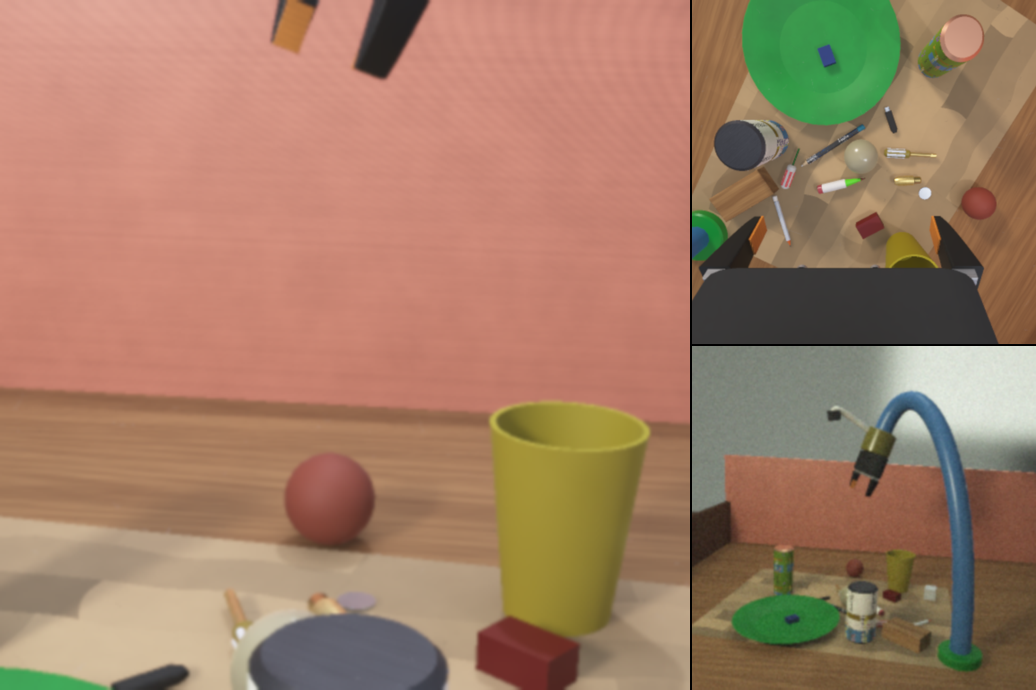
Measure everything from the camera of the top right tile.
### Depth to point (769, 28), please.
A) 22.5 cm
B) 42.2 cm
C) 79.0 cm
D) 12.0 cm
B

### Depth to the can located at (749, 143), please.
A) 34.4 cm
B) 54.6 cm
A

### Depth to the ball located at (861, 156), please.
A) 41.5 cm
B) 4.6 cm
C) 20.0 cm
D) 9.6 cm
A

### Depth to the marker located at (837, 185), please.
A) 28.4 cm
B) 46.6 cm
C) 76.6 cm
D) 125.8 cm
B

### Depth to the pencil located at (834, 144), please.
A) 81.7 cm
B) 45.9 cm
B

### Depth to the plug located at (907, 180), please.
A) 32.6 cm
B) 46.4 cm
B

